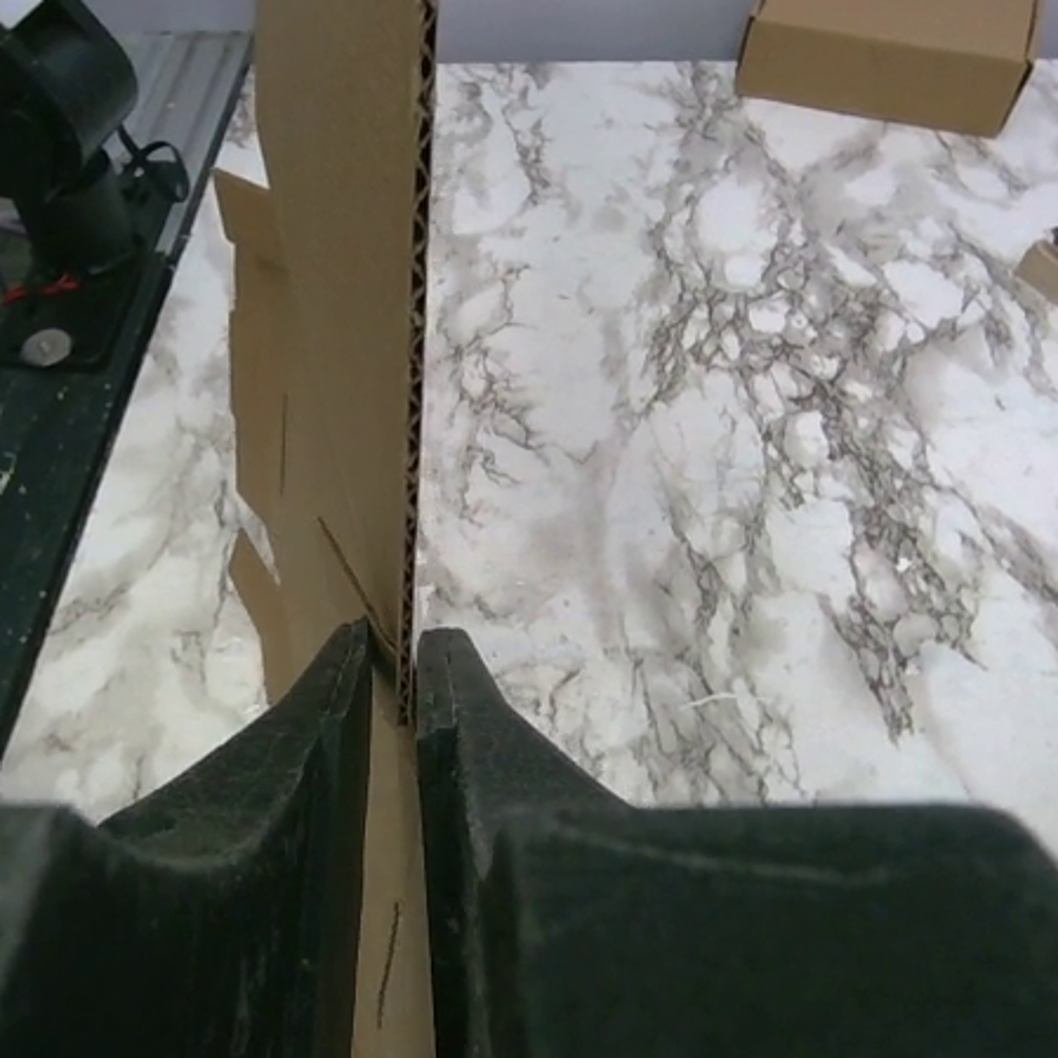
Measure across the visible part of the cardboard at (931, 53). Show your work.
True size ≈ 18.0 cm
Endpoints: (749, 27), (1031, 68)
Size in pixels = √((1031 - 749)² + (68 - 27)²) = 285 px
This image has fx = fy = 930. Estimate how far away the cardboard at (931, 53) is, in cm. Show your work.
Depth = focal length · true size / size in pixels = 930 · 18.0 / 285 = 58.7 cm
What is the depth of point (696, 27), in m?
0.719
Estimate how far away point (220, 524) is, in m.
0.464
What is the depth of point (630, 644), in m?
0.413
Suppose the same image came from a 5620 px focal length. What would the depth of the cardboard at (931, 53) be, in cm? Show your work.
Depth = focal length · true size / size in pixels = 5620 · 18.0 / 285 = 354.9 cm
